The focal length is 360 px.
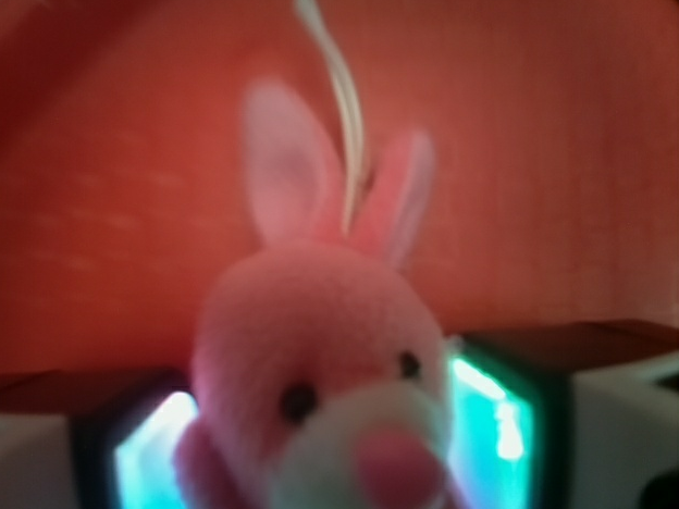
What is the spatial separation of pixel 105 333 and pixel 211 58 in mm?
58

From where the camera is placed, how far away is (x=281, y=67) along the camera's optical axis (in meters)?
0.071

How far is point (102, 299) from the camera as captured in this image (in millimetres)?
66

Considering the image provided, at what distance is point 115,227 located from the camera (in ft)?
0.217

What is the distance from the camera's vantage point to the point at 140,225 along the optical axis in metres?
0.067

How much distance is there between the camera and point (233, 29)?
0.069 m

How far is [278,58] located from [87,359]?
71mm

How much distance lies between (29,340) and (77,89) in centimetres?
5.0

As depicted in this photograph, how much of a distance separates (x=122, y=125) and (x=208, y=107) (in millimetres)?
17

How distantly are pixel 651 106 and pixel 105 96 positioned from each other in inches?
4.60

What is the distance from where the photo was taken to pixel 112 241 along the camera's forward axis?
66 mm

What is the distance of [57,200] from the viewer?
6.3 centimetres

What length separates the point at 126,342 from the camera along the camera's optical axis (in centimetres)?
6.6

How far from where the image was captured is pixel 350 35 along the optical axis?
0.235 feet

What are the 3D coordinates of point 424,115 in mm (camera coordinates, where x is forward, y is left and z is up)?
(73, -17, 28)

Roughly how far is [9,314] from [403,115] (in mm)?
88

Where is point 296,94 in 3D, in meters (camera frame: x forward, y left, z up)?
(0.072, 0.009, 0.032)

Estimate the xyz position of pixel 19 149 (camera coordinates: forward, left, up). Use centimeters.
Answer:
(6.0, 6.0, 2.0)
